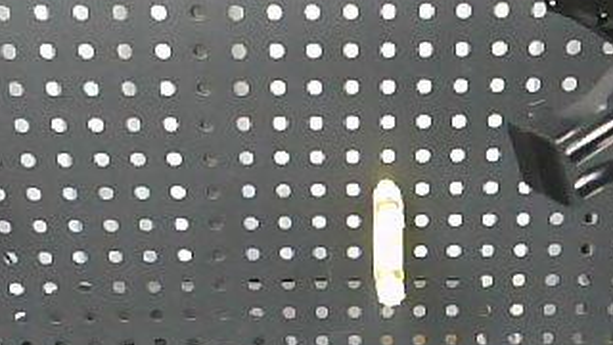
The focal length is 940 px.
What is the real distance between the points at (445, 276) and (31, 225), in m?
0.193
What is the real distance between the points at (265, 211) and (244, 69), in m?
0.065
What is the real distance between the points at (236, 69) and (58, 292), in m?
0.138
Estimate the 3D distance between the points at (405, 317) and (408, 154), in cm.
8.2
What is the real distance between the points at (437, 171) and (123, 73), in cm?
14.3
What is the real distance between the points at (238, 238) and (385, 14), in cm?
12.2
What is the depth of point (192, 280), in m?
0.445
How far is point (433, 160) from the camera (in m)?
0.423
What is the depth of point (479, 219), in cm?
43.6
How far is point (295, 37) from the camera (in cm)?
39.6
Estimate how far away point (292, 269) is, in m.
0.446
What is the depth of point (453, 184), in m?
0.429
